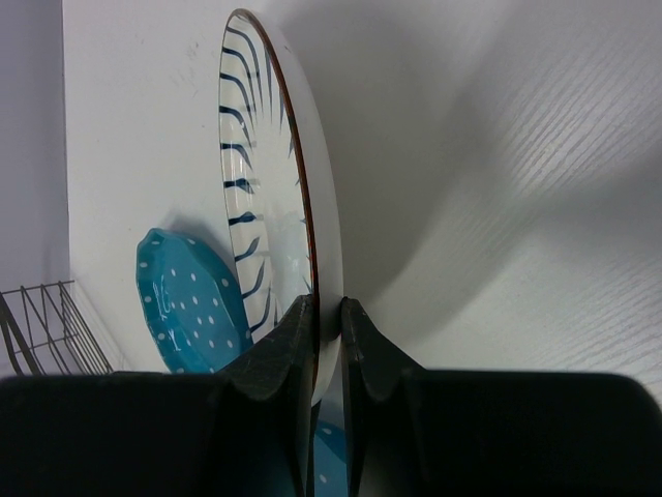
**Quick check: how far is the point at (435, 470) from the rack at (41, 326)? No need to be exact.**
105 centimeters

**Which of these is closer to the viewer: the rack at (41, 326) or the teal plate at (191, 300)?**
the teal plate

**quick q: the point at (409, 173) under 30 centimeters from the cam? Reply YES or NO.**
YES

